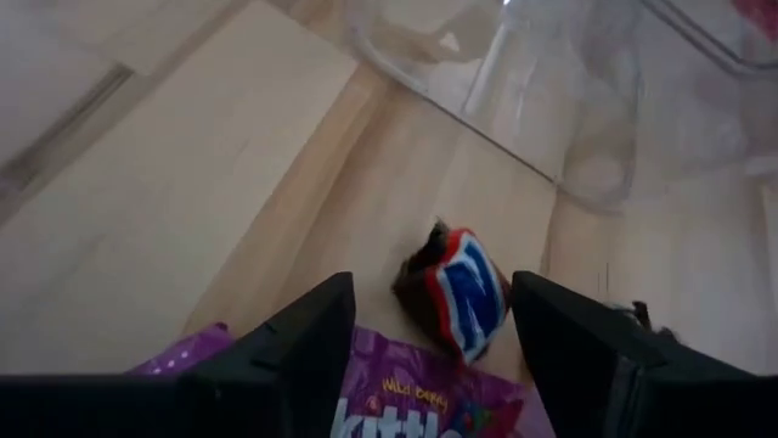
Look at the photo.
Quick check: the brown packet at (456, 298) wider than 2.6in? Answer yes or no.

no

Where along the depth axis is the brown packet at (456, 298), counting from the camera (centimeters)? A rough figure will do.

Depth: 10cm.

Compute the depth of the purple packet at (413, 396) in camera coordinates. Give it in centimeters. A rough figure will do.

Depth: 10cm.

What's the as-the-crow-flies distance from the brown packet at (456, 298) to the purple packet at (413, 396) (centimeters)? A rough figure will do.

I get 3cm.

